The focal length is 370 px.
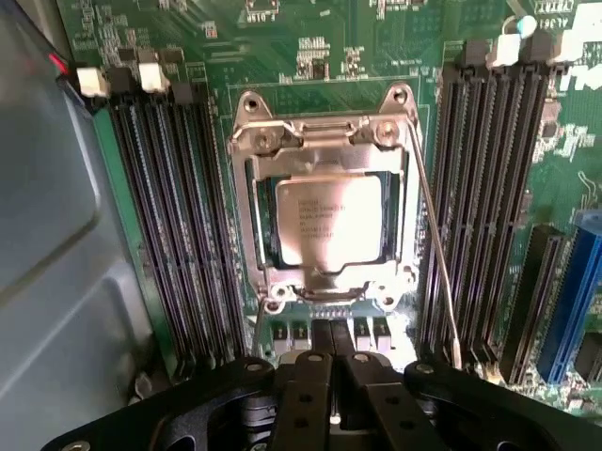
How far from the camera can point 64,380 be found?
5.04 inches

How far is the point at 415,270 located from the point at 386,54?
9.3cm

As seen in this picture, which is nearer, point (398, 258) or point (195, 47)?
point (195, 47)

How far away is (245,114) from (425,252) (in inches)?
3.86

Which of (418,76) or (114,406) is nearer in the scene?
(418,76)

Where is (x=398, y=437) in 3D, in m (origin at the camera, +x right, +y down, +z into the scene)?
(0.019, 0.039, 0.070)

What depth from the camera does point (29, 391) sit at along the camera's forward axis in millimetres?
112

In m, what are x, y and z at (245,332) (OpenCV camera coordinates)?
(-0.028, 0.053, 0.191)

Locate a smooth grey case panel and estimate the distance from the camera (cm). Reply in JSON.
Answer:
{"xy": [56, 236], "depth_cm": 12.6}

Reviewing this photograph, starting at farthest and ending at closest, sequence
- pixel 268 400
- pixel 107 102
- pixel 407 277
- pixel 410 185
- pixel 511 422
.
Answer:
pixel 407 277 → pixel 410 185 → pixel 107 102 → pixel 268 400 → pixel 511 422

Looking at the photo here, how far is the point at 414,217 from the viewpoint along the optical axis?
0.159m

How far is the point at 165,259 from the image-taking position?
17.0 cm

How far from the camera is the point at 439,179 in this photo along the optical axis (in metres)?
0.152

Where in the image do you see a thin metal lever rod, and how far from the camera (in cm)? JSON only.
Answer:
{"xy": [441, 260], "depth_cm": 16.8}

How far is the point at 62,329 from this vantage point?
128 mm

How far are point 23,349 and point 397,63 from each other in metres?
0.155

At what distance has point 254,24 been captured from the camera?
0.425 ft

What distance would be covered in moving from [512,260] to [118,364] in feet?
0.615

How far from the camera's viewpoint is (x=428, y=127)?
0.474ft
